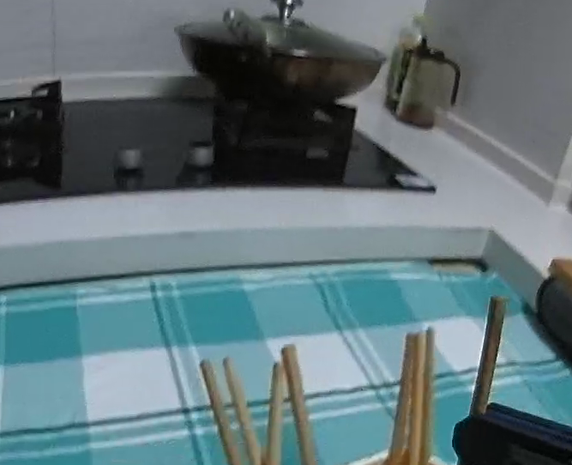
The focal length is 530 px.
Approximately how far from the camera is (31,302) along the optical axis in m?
0.48

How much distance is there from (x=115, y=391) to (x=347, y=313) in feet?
0.85

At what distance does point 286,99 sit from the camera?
2.540 feet

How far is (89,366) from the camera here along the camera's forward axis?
0.42 metres

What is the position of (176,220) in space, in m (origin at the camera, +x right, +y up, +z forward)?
(-0.116, 0.014, 0.558)

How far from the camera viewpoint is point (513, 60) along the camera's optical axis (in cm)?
91.7

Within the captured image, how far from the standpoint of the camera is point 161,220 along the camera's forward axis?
0.55 meters

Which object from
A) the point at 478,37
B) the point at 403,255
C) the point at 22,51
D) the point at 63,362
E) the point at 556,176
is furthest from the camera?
the point at 478,37

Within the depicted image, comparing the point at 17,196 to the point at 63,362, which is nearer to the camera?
the point at 63,362

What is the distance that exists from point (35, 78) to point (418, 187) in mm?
738

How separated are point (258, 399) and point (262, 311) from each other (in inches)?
4.74

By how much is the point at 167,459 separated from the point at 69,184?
1.238ft

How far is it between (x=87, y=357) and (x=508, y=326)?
1.560ft

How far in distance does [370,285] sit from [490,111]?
59.2 centimetres

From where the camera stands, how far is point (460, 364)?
0.51 meters

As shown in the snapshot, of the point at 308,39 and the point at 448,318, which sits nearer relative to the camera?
the point at 448,318

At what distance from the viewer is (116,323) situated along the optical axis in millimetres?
475

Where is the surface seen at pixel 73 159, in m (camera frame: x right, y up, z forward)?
(-0.278, 0.108, 0.667)

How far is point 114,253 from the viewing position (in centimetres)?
52.3

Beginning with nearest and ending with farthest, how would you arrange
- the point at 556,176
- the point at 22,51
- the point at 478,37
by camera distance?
the point at 556,176 → the point at 22,51 → the point at 478,37

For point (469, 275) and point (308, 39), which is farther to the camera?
point (308, 39)

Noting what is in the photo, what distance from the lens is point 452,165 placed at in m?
0.92

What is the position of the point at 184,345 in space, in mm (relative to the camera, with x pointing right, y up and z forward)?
(-92, -102, 468)
